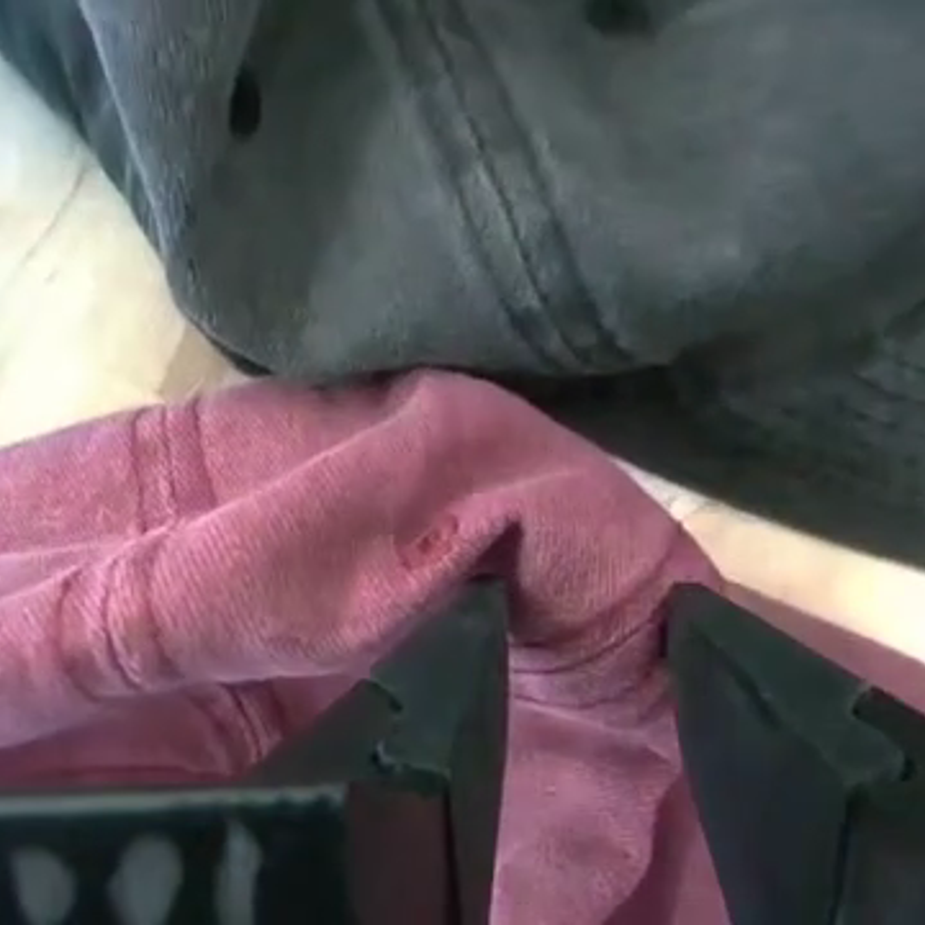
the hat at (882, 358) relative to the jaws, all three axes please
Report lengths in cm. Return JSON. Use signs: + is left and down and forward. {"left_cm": -5.1, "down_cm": -2.5, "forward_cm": 4.2}
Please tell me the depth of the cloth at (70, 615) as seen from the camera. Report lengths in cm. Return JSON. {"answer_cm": 10.9}
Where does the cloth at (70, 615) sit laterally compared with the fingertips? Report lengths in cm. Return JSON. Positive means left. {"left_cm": 6.9}
